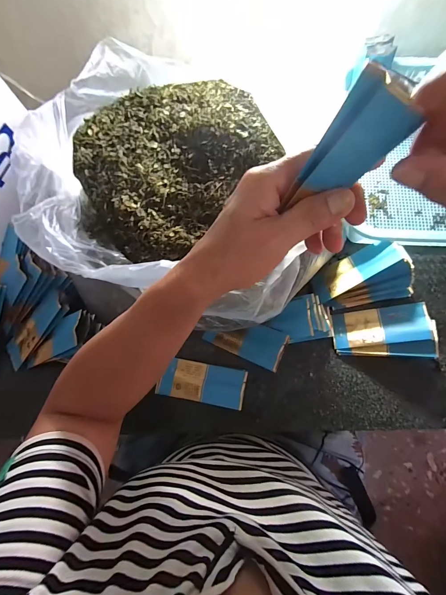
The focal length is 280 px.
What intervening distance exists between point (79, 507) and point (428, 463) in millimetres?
1303

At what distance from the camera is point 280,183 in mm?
176

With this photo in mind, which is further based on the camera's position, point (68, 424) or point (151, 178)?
point (151, 178)

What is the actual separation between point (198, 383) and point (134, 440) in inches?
7.90

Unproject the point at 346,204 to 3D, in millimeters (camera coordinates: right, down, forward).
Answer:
(78, -58, 169)

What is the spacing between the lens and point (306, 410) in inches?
15.78

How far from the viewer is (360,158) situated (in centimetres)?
14.7

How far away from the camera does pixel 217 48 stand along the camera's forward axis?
18.02 inches

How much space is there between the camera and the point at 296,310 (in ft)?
1.312

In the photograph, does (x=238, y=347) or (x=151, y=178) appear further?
(x=238, y=347)

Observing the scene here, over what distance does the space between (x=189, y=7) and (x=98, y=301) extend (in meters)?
0.457

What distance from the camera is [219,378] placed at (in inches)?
16.14

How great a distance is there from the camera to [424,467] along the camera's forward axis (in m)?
1.019

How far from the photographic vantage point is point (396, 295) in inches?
16.88

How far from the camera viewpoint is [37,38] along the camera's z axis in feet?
1.563

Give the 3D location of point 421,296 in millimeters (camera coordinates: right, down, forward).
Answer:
(327, -1, 436)

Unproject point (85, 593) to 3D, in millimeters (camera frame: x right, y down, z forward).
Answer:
(-84, 184, 175)

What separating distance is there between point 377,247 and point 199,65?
1.400 feet

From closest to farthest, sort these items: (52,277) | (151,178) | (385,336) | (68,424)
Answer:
1. (68,424)
2. (151,178)
3. (385,336)
4. (52,277)

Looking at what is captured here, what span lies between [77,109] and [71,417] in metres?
0.416

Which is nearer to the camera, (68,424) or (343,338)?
(68,424)

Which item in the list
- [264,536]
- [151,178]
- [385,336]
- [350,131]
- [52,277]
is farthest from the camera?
[52,277]

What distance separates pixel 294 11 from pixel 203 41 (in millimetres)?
143
